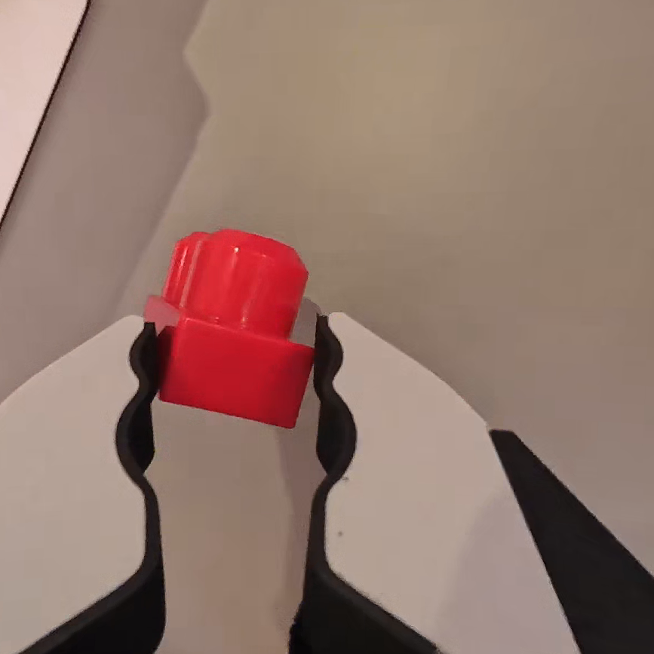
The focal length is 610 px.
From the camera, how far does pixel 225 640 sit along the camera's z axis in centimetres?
22.0

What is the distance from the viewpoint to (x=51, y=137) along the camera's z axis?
0.235 meters

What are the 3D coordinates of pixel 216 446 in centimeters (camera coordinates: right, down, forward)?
(-4.3, 4.5, 22.0)

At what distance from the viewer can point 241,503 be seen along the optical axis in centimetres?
21.8

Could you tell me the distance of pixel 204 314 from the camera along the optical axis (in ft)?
0.416

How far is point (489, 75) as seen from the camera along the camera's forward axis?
196mm

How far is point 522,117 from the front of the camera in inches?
7.65

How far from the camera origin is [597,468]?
19.0 centimetres

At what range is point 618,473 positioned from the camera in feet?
0.620

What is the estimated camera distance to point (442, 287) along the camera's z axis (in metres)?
0.200

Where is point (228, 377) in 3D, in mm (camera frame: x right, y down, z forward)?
(-21, 11, 124)
